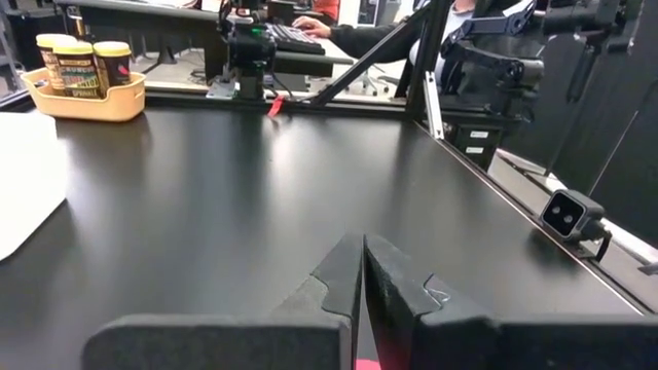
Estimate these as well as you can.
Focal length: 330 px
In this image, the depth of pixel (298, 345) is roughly 0.035 m.
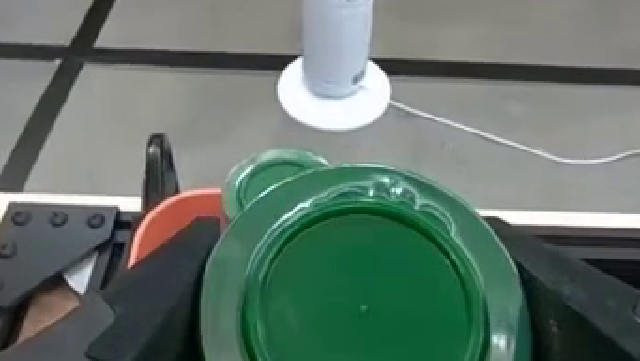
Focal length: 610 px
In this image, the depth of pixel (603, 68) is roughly 1.703 m.
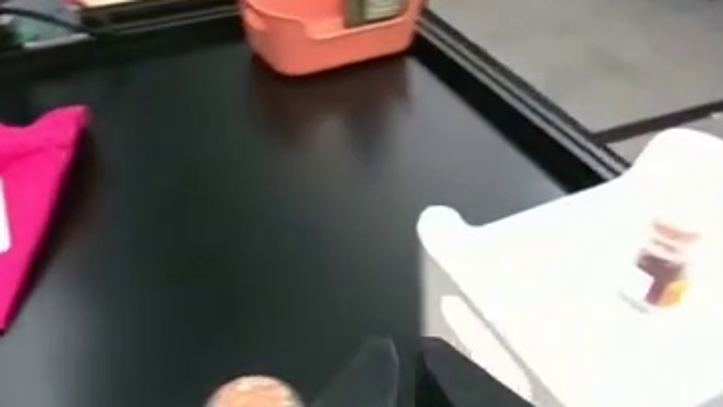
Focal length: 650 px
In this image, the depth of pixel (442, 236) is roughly 0.299 m.
